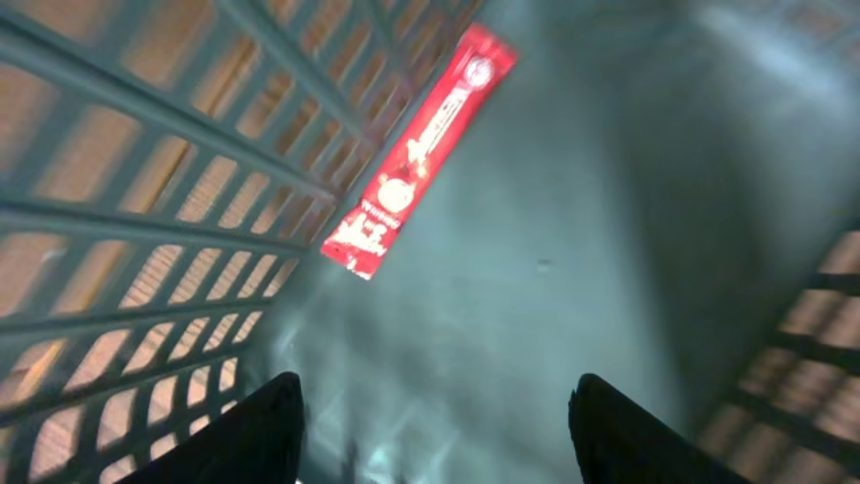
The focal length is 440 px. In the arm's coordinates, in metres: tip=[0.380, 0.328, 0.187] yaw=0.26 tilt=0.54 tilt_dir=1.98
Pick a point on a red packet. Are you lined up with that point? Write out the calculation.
Red packet: pixel (356, 246)
Spot straight below the gripper: (454, 322)
Error right in the picture ≈ -0.057 m
Error up in the picture ≈ 0.042 m
Picture right, in the arm's axes = (cos(yaw), sin(yaw)) = (cos(0.26), sin(0.26)) = (0.966, 0.257)
Picture up, in the arm's axes = (-sin(yaw), cos(yaw)) = (-0.257, 0.966)
Move = error right · picture right + error up · picture up = -0.057 · (0.966, 0.257) + 0.042 · (-0.257, 0.966) = (-0.066, 0.026) m
Target = tip + move = (0.380, 0.328) + (-0.066, 0.026) = (0.314, 0.354) m
Distance to move = √((-0.066)² + 0.026²) = 0.071 m
Lined up (within 0.02 m)? 0.071 ≥ 0.02, so no
